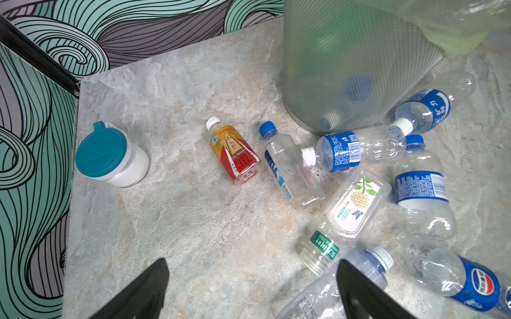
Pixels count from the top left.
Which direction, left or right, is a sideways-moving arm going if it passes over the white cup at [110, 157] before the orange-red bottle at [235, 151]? right
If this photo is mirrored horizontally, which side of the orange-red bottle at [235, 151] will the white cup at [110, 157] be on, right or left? right
